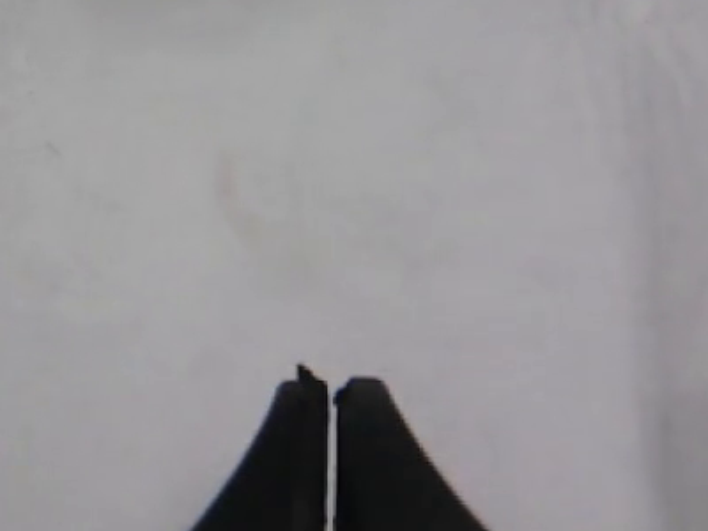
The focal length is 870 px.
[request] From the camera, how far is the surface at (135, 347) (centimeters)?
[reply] about 33.6 centimeters
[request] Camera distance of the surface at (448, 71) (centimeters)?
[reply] about 36.4 centimeters
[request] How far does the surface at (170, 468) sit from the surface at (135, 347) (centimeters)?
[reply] about 5.3 centimeters
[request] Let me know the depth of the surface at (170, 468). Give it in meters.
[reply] about 0.306 meters
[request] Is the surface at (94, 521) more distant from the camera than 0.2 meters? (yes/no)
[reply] yes
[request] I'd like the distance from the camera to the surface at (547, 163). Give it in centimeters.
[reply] about 32.7 centimeters
